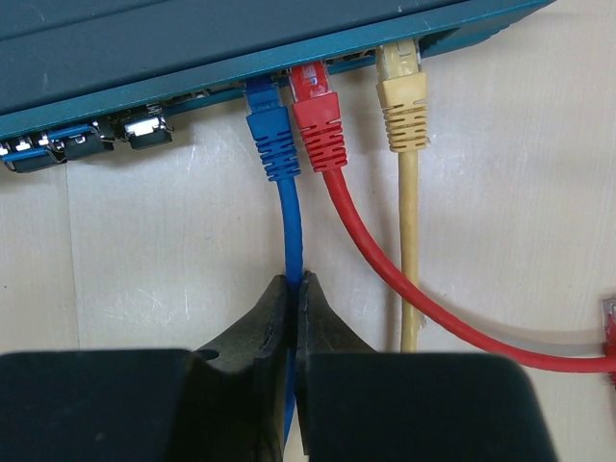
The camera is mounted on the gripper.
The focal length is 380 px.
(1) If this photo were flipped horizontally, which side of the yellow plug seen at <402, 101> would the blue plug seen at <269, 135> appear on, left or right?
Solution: right
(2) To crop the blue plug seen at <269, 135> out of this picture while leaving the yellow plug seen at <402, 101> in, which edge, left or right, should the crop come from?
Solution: left
